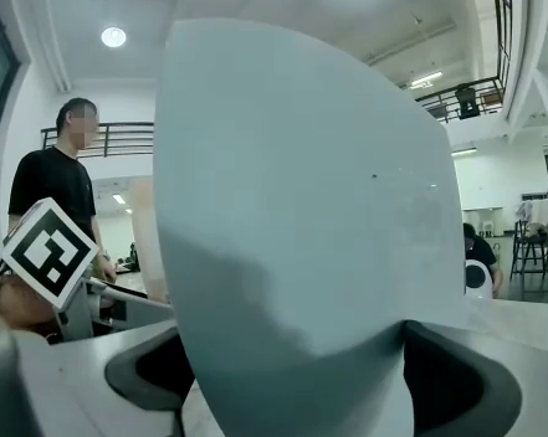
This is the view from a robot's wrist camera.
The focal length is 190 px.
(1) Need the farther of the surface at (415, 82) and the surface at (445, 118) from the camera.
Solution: The surface at (415, 82)
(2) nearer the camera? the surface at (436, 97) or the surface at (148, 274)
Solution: The surface at (148, 274)
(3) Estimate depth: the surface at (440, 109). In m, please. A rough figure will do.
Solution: 3.2 metres
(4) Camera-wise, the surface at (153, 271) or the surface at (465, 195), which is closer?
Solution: The surface at (153, 271)
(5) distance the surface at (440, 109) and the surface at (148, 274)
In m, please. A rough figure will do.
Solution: 5.8 metres
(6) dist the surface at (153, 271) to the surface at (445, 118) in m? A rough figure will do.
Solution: 5.8 metres
